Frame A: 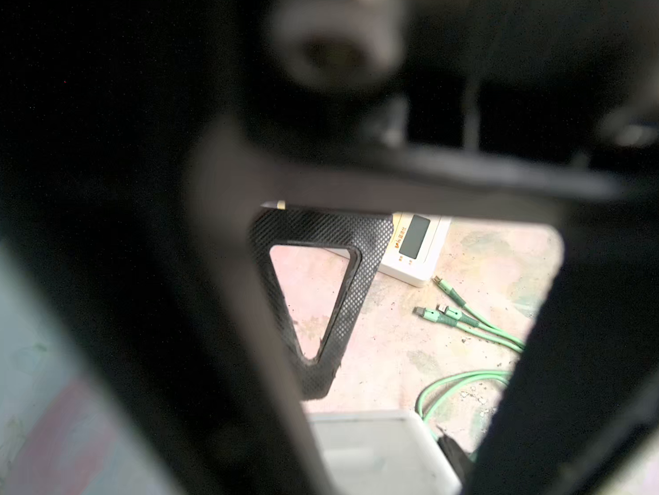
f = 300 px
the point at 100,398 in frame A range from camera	27.0 cm
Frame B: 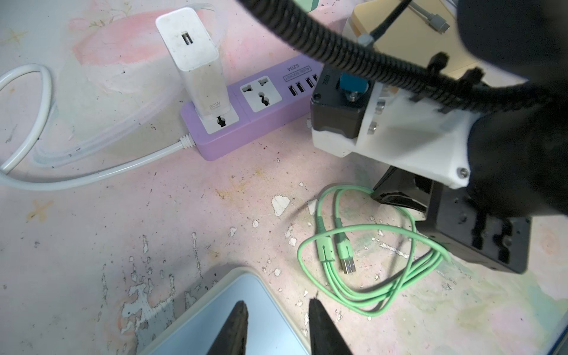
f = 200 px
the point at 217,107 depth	18.4 cm
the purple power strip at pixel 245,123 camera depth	19.4 cm
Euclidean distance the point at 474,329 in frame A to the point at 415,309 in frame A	5.6 cm
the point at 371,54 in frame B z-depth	6.8 cm
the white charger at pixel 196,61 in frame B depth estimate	14.7 cm
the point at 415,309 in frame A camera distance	27.7 cm
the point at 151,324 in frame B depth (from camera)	16.9 cm
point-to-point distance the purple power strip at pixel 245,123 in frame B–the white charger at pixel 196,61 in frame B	6.2 cm
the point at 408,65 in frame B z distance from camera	7.4 cm
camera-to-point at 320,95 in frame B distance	11.6 cm
